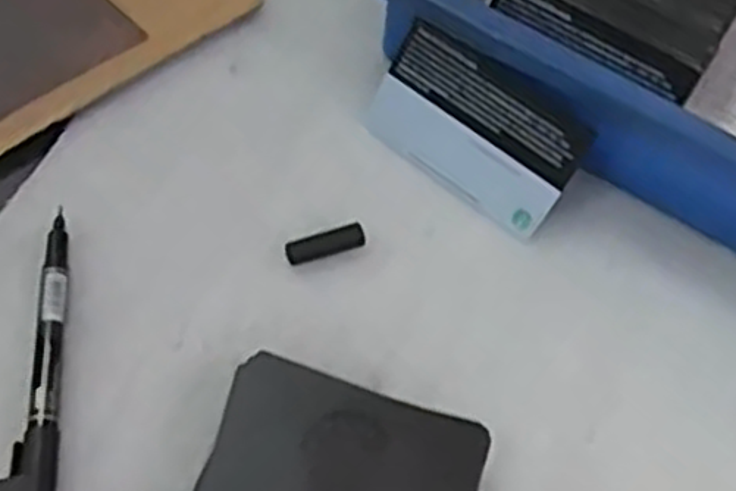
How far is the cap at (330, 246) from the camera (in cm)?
38.2
